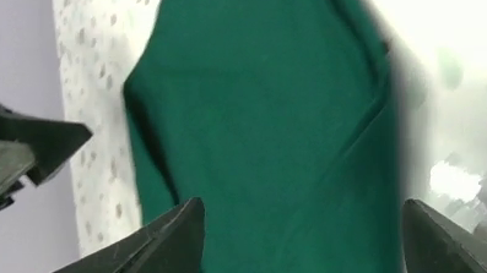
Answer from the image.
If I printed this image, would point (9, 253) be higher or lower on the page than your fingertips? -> lower
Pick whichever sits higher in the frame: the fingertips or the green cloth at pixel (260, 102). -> the green cloth at pixel (260, 102)
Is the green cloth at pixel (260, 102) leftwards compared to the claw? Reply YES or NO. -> YES
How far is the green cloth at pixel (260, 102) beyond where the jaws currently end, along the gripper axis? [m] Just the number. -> 0.091
